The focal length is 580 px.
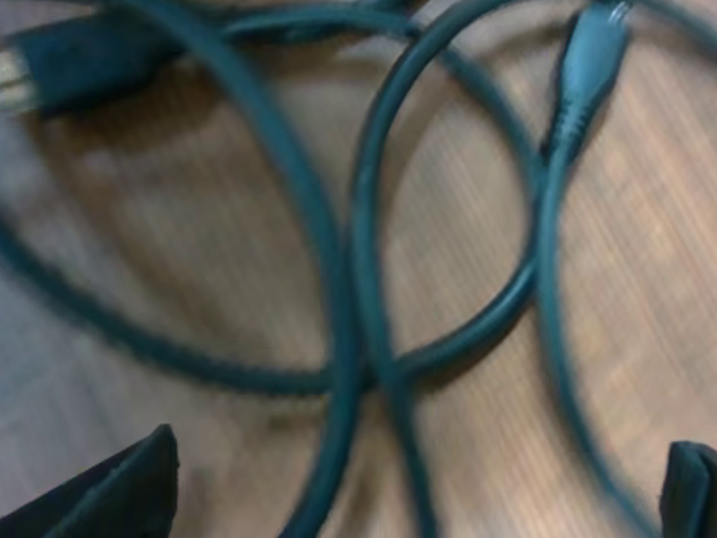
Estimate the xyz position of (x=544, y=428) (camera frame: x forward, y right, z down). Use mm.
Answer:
(123, 41, 35)

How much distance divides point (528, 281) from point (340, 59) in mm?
66

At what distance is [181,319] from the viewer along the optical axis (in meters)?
0.12

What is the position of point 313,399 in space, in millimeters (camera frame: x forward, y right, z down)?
(119, -8, 26)

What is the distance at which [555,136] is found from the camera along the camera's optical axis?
0.430 ft

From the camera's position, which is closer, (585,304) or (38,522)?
(38,522)

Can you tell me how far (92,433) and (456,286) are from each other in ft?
0.25

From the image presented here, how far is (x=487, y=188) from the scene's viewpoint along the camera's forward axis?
13.1 cm

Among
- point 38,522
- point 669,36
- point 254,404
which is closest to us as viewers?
point 38,522

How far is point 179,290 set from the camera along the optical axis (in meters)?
0.12

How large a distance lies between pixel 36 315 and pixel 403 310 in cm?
7.0

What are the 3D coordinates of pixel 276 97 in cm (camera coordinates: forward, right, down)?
(12.9, -1.7, -3.8)

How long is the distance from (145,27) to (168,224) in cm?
3.8

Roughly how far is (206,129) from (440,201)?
0.172 ft

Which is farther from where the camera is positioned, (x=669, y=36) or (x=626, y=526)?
(x=669, y=36)

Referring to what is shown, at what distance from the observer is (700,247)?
0.440 feet

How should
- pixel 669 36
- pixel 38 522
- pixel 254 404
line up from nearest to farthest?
pixel 38 522
pixel 254 404
pixel 669 36

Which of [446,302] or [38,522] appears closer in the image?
[38,522]

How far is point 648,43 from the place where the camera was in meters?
0.14

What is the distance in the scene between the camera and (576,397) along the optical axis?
4.86 inches

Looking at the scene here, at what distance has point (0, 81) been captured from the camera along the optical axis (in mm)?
118

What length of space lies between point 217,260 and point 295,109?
37 millimetres

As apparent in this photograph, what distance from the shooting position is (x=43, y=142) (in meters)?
0.12
